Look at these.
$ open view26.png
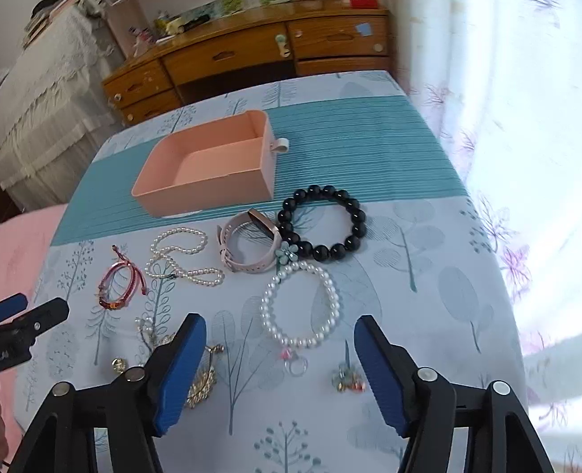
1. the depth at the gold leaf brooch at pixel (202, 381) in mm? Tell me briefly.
Depth: 221 mm.
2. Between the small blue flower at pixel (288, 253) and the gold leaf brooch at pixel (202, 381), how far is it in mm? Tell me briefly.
Just about 153 mm.
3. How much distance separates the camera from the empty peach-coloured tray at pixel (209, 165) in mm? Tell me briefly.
Around 405 mm.
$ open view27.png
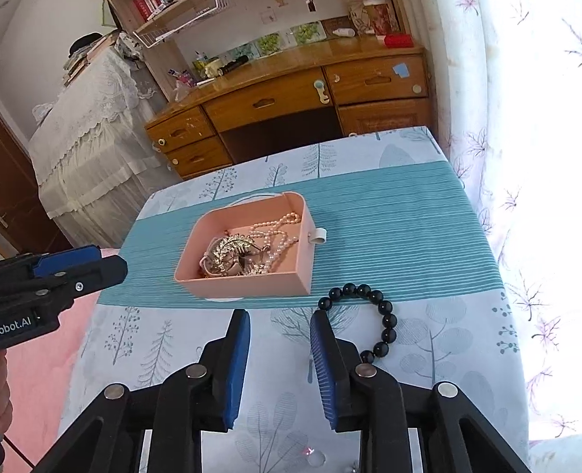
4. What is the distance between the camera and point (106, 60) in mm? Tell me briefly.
Looks like 910 mm.
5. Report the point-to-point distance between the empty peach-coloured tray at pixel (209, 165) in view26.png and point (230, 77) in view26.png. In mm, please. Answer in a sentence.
It's about 724 mm.
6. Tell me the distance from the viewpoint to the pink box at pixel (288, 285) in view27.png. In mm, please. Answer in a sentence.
It's 280 mm away.
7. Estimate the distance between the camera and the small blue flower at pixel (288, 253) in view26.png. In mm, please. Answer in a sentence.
It's 276 mm away.
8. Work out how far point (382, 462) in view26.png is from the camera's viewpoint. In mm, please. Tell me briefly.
153 mm from the camera.
